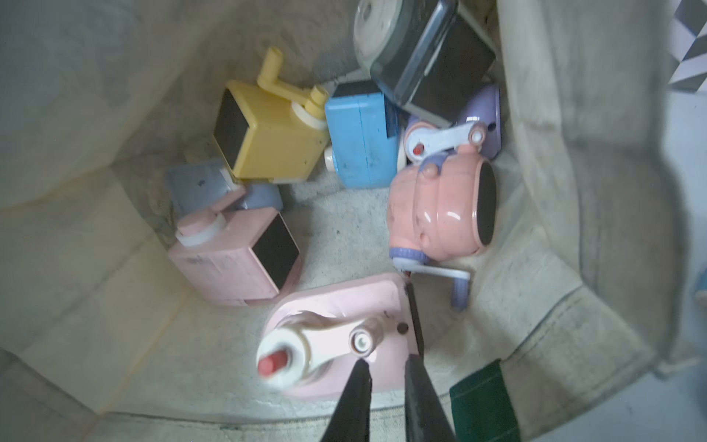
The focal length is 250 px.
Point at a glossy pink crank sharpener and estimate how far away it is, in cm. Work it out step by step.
Pixel: (335, 324)
Endpoints: (258, 349), (419, 327)
Span in the image = √((419 - 258)² + (349 - 327)²) = 162 px
Real span ≈ 7.6 cm
Distance = focal length × real span / span in the image = 250 × 7.6 / 162 = 11.7 cm
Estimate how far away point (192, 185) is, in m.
0.208
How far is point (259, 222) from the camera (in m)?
0.192
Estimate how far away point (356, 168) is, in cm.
21.4
